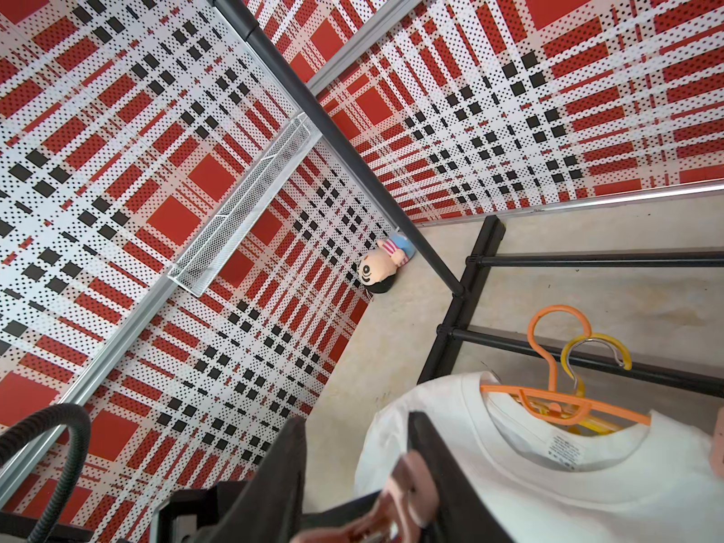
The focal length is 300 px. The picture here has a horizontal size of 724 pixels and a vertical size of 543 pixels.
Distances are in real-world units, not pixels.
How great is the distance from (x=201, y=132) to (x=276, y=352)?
1.607 ft

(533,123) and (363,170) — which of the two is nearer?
(363,170)

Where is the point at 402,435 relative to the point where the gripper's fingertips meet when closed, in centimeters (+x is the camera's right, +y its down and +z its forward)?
(5.4, 14.6, 29.7)

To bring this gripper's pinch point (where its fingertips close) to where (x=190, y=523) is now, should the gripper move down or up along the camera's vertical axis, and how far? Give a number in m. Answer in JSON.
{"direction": "down", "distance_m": 0.055}

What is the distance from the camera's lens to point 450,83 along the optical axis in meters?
0.565

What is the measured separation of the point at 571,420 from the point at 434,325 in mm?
371

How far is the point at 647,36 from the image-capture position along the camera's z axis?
399 millimetres

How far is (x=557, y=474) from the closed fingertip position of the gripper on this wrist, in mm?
291

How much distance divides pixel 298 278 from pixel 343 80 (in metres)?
0.440

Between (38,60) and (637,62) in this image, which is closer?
(637,62)

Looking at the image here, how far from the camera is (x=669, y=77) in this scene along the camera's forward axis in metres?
0.423

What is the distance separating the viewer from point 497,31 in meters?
0.467

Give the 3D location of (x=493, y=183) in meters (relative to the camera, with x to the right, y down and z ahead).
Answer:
(0.307, -0.191, 0.715)

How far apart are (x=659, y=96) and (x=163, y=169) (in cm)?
83.4

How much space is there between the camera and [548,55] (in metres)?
0.464

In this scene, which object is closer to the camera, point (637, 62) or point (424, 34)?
point (637, 62)

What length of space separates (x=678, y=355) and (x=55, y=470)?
0.932m

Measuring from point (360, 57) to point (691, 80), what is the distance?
507mm

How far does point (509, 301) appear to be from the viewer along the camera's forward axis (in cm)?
57.2

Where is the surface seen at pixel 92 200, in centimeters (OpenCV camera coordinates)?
(-47.4, -11.6, 51.9)

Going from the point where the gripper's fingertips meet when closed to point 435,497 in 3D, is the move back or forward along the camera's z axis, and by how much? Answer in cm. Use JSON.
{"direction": "back", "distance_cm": 2.6}

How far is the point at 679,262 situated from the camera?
412mm

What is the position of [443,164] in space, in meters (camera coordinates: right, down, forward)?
(0.194, -0.240, 0.730)

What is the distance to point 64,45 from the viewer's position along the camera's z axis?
1.607 feet

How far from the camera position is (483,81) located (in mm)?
538
